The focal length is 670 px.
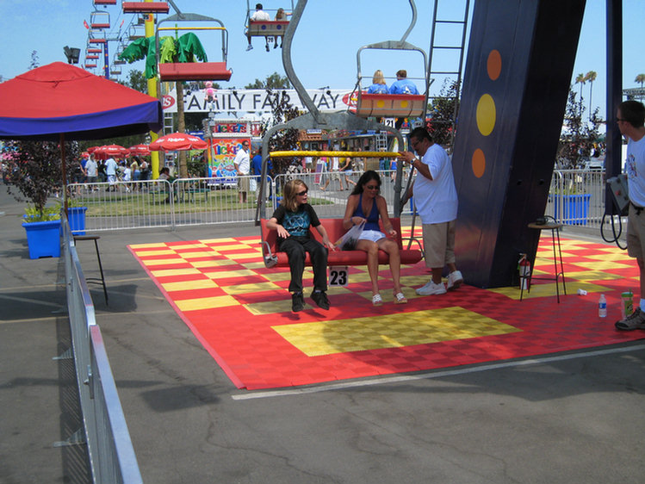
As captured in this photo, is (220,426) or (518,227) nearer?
(220,426)

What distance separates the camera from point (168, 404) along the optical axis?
486 cm

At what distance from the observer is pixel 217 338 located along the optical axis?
662cm

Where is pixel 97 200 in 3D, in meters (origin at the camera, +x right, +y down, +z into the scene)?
(-5.78, -1.07, 17.30)

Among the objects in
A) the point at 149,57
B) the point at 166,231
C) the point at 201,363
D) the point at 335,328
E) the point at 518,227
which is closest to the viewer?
the point at 201,363

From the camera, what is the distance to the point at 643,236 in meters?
6.21

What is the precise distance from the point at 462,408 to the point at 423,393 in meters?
0.41

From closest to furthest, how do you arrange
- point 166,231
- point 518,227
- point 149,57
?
point 518,227
point 166,231
point 149,57

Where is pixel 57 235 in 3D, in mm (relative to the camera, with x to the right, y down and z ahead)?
(-5032, -123, 12758)

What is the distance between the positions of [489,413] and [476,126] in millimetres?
5057

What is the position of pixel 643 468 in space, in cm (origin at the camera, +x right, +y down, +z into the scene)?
(176, 124, 368)

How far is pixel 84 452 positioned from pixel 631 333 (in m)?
4.95

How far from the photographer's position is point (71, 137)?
394 inches

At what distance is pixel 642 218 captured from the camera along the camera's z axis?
246 inches

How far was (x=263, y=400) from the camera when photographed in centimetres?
490

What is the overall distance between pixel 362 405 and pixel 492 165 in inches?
180

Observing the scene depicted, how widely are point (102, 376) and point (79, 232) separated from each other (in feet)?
46.5

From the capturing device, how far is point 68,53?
17125 mm

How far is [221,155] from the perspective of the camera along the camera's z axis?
31.2m

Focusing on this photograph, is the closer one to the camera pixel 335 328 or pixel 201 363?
pixel 201 363

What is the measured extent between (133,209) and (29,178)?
394 cm

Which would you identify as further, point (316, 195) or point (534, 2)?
point (316, 195)

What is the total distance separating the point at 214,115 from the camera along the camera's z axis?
36.6 m
